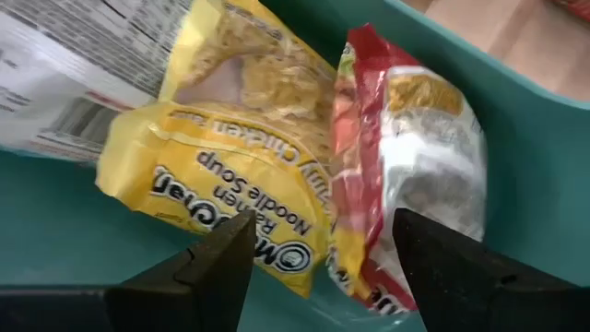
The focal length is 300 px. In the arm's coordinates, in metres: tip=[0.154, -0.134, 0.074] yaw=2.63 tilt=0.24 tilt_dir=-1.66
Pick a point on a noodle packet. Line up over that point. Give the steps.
Noodle packet: pixel (216, 153)
Spot straight below the gripper: (326, 198)
Gap right in the picture ~ -0.053 m
Gap up in the picture ~ 0.022 m
Picture right, in the arm's axes = (cos(yaw), sin(yaw)) = (cos(2.63), sin(2.63)) = (-0.872, 0.490)
Picture up, in the arm's axes = (-sin(yaw), cos(yaw)) = (-0.490, -0.872)
Move = gap right * picture right + gap up * picture up = -0.053 * (-0.872, 0.490) + 0.022 * (-0.490, -0.872) = (0.035, -0.045) m
Target = tip + move = (0.154, -0.134) + (0.035, -0.045) = (0.189, -0.179) m
Distance to move = sqrt(0.035**2 + (-0.045)**2) = 0.057 m
Lined up before moving (within 0.02 m)? 0.057 >= 0.02, so no
